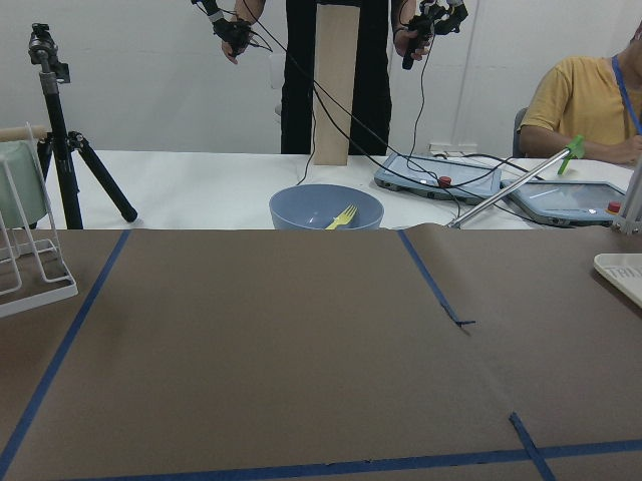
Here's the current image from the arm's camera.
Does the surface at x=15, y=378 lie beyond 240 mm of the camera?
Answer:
yes
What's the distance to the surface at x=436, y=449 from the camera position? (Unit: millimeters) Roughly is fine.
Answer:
Its depth is about 370 mm.
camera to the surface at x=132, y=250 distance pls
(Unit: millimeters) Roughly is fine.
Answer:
The camera is 613 mm from the surface at x=132, y=250.
